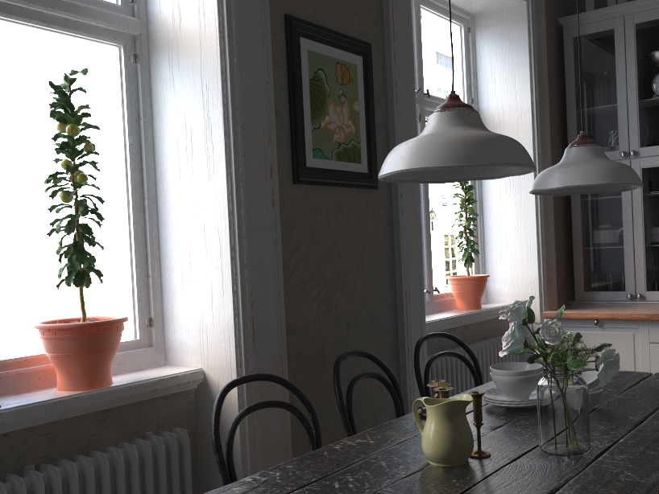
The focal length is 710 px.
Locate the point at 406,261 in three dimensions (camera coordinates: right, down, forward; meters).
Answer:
(0.34, 0.07, 3.14)

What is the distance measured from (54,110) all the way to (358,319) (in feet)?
4.44

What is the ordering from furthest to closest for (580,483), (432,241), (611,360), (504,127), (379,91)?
(432,241)
(504,127)
(379,91)
(611,360)
(580,483)

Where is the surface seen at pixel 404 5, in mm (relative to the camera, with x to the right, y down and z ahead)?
(336, -1086, 3213)

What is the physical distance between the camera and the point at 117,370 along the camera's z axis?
2.47m

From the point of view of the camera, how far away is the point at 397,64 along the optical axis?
3151mm

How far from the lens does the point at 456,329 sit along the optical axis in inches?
155

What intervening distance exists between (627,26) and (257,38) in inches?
114

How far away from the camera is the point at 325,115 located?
9.15 feet

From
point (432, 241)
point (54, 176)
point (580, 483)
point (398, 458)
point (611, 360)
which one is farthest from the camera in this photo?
point (432, 241)

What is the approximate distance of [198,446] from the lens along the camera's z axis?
2519 mm

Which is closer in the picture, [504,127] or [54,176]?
[54,176]

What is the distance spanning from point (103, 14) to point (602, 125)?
10.5 feet

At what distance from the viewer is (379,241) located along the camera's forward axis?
9.98 ft

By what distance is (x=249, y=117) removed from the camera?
2445mm

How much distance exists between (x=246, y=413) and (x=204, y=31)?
1262 mm

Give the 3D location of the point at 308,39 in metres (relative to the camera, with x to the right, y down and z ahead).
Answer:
(-0.08, -0.78, 2.72)

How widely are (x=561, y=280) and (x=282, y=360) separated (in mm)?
2699

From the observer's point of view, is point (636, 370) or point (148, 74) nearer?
point (148, 74)

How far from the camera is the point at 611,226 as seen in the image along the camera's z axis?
14.6ft

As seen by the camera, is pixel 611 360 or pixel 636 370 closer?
pixel 611 360

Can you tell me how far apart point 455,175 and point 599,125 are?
3.03 metres

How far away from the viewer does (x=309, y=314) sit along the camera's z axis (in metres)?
2.68
